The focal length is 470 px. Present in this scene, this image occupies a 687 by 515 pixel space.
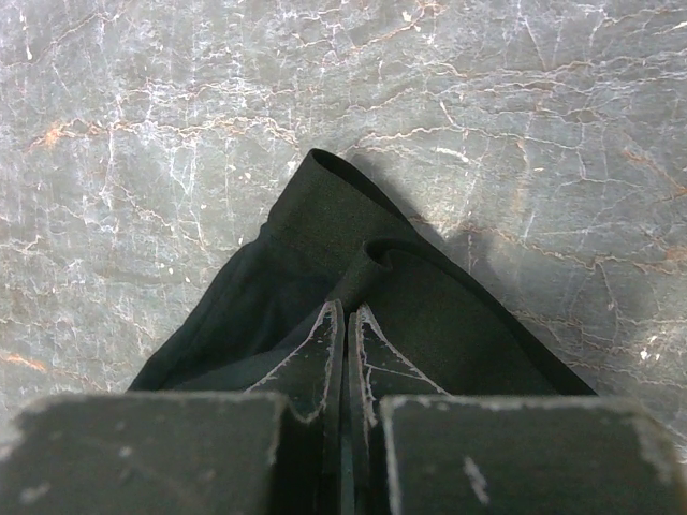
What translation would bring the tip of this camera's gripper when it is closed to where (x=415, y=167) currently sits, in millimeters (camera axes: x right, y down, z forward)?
(28, -53, 36)

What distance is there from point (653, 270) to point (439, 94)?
97mm

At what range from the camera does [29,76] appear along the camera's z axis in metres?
0.31

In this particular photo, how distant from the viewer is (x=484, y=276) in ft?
0.58

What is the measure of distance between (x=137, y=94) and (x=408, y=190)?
0.17 meters

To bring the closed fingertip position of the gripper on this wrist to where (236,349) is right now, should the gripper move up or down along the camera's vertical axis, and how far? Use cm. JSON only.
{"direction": "down", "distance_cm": 3.0}

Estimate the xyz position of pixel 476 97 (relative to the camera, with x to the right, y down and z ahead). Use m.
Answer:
(0.049, -0.059, 0.171)

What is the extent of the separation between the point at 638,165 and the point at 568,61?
4.2 cm

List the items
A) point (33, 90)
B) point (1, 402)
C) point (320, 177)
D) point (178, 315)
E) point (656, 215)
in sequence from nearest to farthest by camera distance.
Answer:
point (656, 215), point (320, 177), point (178, 315), point (33, 90), point (1, 402)

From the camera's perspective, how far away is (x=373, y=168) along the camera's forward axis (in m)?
0.20

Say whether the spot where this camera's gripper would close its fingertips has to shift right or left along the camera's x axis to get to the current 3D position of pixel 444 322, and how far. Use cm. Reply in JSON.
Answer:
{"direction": "right", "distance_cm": 3.9}

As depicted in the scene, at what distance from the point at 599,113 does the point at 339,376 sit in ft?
0.42

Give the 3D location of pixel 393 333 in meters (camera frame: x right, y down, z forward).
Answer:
(0.020, 0.031, 0.188)

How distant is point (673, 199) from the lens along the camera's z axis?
5.68 inches

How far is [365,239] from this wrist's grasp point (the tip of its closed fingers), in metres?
0.05

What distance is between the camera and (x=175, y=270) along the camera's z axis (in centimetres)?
26.1

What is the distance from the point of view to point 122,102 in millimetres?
267

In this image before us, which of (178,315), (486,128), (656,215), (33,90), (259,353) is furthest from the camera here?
(33,90)

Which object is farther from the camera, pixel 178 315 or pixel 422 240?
pixel 178 315

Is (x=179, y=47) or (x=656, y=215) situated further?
(x=179, y=47)

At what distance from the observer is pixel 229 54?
8.89 inches

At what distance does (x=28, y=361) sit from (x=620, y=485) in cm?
41.5

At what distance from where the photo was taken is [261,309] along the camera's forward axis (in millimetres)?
231

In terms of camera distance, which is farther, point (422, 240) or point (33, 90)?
point (33, 90)

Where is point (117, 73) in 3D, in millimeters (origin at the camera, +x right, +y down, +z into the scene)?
(-129, -106, 267)

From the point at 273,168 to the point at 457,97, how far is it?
91 millimetres

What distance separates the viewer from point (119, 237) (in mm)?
282
